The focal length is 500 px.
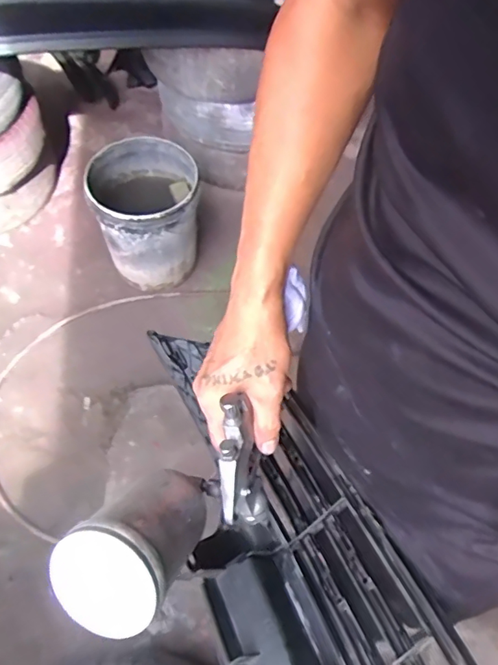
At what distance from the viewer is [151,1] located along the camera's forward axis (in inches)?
43.26

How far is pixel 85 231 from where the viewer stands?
68.19 inches

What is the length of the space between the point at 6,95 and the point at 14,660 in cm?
137.9

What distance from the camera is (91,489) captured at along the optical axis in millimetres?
1334

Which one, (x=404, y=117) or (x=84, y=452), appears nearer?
(x=404, y=117)

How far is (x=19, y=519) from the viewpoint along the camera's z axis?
1.284m

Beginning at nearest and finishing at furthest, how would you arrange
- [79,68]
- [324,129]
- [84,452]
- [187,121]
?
[324,129] → [84,452] → [187,121] → [79,68]

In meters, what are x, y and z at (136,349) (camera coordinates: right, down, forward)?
(-0.322, 0.049, 1.440)

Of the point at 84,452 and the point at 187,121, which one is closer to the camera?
the point at 84,452

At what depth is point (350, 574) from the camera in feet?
1.426

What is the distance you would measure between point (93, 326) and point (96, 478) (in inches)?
16.91

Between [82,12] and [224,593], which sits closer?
[224,593]

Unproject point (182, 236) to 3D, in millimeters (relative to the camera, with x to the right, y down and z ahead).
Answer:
(-180, -261, 1362)

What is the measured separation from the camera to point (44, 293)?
4.969ft

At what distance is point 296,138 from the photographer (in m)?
0.367

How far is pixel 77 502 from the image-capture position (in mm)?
1322

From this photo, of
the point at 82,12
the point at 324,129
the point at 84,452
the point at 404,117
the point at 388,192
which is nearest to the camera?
the point at 404,117

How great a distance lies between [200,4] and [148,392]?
36.44 inches

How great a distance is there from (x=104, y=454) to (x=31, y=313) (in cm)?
53.8

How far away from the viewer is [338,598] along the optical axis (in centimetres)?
43.0

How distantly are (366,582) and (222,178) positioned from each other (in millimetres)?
1488

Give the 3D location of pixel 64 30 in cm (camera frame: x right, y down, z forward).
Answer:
(-40.5, -66.3, 110.4)

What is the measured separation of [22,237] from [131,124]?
2.061ft
